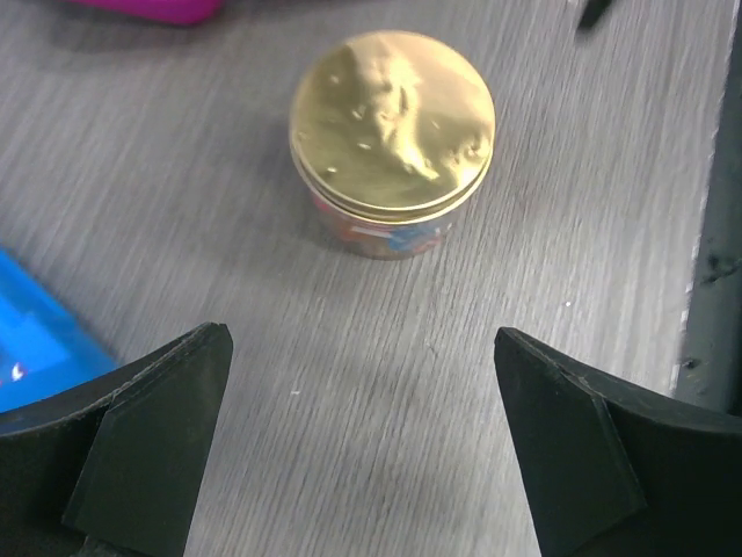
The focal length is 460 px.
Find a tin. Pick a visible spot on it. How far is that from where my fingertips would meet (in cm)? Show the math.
Where the fingertips would meet: at (361, 336), depth ≈ 14.9 cm
Tin: at (392, 134), depth ≈ 17.6 cm
Ahead = object depth − fingertip depth = 17.6 − 14.9 = 2.7 cm
Right of the fingertips ≈ 1.1 cm
Down from the fingertips ≈ -7.5 cm
Total distance = √(ahead² + right² + down²) = √(2.7² + 1.1² + (-7.5)²) = 8.0 cm
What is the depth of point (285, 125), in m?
0.260
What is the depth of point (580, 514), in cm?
9.2
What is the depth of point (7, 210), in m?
0.250
